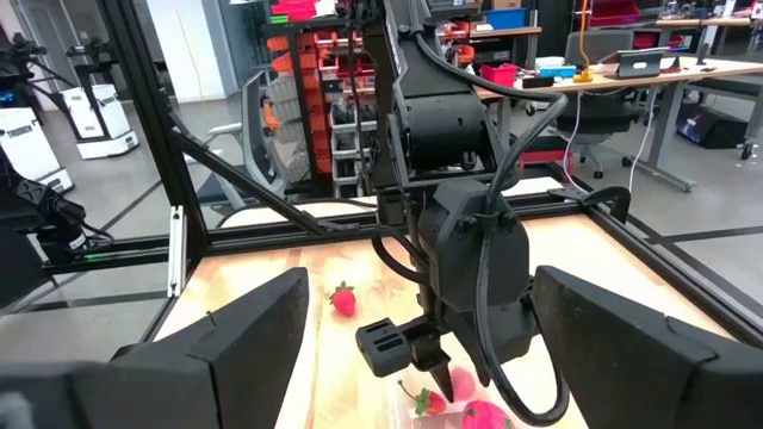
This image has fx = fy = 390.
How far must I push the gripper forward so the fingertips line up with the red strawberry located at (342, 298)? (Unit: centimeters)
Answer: 35.8 centimeters
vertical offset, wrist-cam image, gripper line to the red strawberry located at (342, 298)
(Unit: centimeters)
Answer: down: 23.5 centimeters
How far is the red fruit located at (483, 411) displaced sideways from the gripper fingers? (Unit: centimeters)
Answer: right: 7.7 centimeters
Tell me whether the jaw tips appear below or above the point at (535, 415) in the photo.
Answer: above
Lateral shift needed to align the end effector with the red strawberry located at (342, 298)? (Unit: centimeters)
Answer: left: 6.7 centimeters
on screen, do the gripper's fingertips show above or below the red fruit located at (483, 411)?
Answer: above
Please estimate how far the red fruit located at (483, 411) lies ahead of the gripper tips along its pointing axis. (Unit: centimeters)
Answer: 15.9 centimeters
